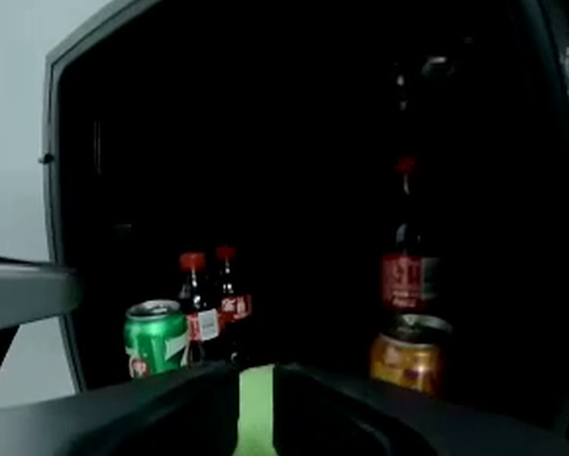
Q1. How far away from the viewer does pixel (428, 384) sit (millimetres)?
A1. Around 169 millimetres.

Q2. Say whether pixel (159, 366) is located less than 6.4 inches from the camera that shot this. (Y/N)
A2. N

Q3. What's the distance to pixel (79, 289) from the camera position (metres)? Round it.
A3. Roughly 0.16 metres from the viewpoint.

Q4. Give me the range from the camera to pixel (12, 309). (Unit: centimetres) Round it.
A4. Pixel (12, 309) sits about 12 centimetres away.

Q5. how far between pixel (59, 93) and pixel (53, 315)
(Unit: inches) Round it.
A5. They're about 8 inches apart.

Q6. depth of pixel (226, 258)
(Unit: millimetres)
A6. 346 millimetres from the camera.

